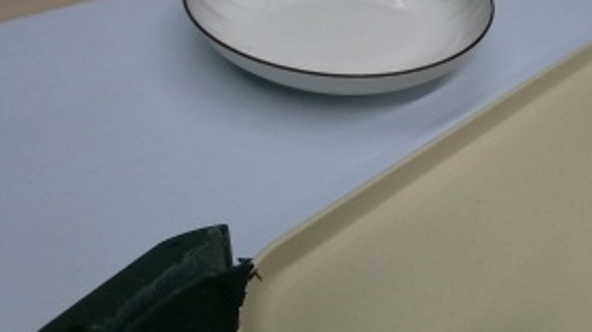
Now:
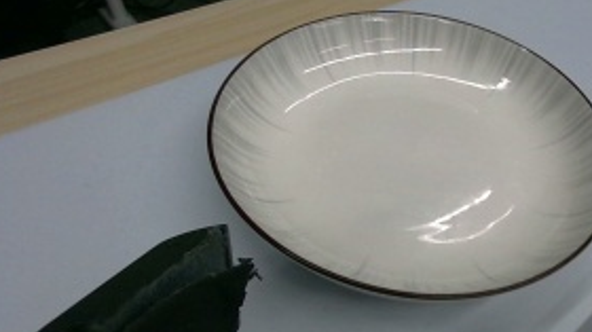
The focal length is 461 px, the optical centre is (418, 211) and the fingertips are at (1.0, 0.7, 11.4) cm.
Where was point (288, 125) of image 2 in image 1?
[247, 7]
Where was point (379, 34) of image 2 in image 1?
out of view
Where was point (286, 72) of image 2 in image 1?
out of view
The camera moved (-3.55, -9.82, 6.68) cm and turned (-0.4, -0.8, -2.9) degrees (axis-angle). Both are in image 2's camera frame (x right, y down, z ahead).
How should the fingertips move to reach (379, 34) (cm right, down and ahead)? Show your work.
Match in image 1: out of view, so can't triangulate
Estimated depth ≈ 25.8 cm
Right of the camera = (x - centre x) · depth / focal length = (379 - 418) · 25.8 / 461 = -2.2 cm
Down from the camera = (y - centre y) · depth / focal length = (34 - 211) · 25.8 / 461 = -9.9 cm
From the fingertips = (right, down, depth) - fingertips = (-2.2, -9.9, 25.8) - (1.0, 0.7, 11.4) = (-3.2, -10.6, 14.4) cm
If I closed now, would that point be between the fingertips? no
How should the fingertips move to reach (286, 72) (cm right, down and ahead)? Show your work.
Match in image 1: out of view, so can't triangulate
Estimated depth ≈ 23.6 cm
Right of the camera = (x - centre x) · depth / focal length = (286 - 418) · 23.6 / 461 = -6.8 cm
Down from the camera = (y - centre y) · depth / focal length = (72 - 211) · 23.6 / 461 = -7.1 cm
From the fingertips = (right, down, depth) - fingertips = (-6.8, -7.1, 23.6) - (1.0, 0.7, 11.4) = (-7.8, -7.8, 12.2) cm
If I closed now, would that point be between the fingertips? no
